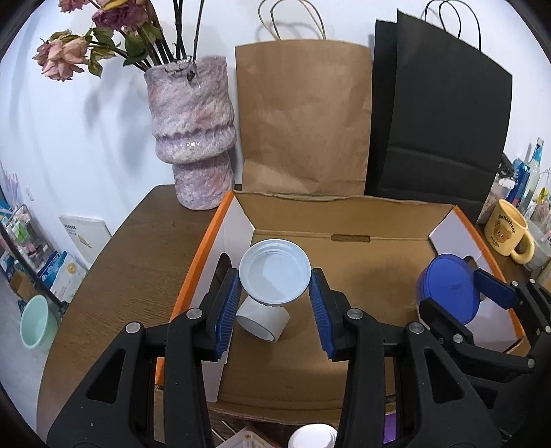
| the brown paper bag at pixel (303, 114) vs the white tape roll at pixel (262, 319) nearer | the white tape roll |
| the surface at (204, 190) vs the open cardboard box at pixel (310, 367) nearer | the open cardboard box at pixel (310, 367) |
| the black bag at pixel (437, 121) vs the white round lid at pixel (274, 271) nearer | the white round lid |
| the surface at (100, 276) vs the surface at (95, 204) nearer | the surface at (100, 276) |
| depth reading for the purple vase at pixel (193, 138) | 0.253 m |
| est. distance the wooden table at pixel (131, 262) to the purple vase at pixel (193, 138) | 0.195 m |
